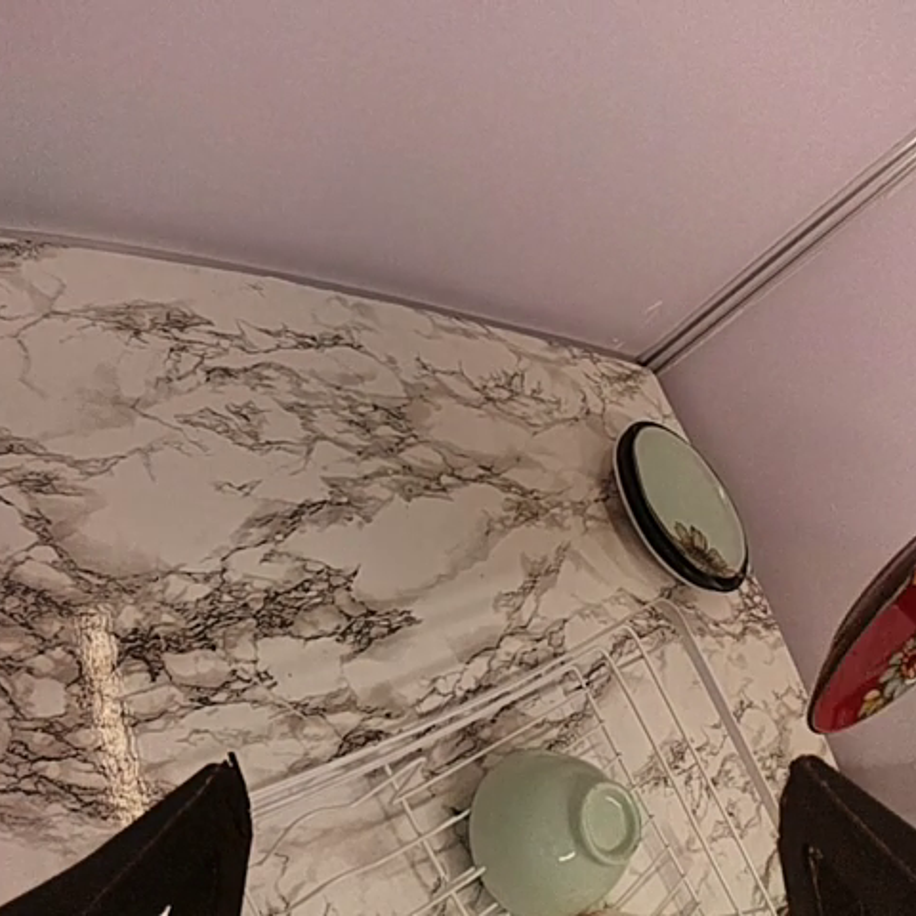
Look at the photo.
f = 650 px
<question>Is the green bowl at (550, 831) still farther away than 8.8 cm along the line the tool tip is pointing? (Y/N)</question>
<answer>Y.</answer>
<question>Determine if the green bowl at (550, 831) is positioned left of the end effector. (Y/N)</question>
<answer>N.</answer>
